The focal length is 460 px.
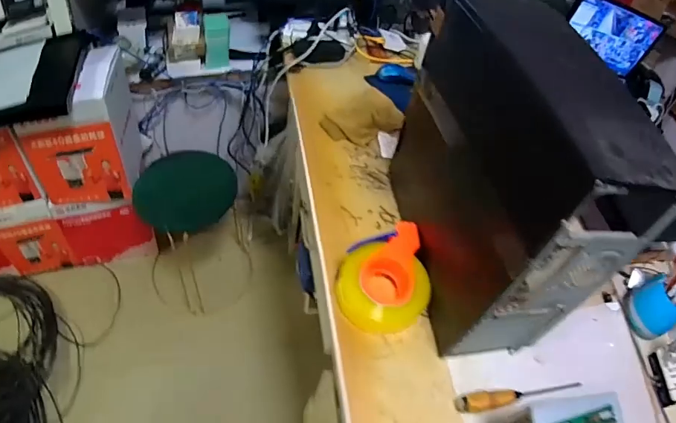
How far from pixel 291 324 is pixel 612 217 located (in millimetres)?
1023

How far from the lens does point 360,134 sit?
2.932ft

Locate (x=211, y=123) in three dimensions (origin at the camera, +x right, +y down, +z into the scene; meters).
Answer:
(-0.385, -0.282, 1.371)

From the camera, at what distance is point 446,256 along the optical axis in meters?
0.642

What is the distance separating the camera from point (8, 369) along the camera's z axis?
108.7 cm

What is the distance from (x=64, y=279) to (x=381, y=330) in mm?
1238

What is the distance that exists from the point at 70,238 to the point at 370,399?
114.8 cm

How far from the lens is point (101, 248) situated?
1.393 m

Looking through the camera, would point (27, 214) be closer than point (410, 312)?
No

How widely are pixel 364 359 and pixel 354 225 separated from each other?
238mm

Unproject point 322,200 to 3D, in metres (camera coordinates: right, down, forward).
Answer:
(-0.026, -0.019, 0.811)

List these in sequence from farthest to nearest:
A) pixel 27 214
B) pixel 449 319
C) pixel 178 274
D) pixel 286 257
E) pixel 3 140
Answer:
1. pixel 286 257
2. pixel 178 274
3. pixel 27 214
4. pixel 3 140
5. pixel 449 319

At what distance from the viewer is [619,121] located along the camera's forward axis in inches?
16.20

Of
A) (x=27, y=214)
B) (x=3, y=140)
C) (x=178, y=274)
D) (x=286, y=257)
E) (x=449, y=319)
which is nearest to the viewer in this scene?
(x=449, y=319)

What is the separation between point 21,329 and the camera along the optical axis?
46.54 inches

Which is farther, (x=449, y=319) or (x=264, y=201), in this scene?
(x=264, y=201)

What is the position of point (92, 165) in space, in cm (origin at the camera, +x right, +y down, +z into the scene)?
(-62.9, -14.5, 107.1)

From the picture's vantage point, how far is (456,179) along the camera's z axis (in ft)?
1.997

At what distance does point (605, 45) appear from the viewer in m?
1.157

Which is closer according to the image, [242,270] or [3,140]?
[3,140]

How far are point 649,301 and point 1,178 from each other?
1.556 metres

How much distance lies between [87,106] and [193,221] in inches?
16.88

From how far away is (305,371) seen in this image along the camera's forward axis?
1.339 metres
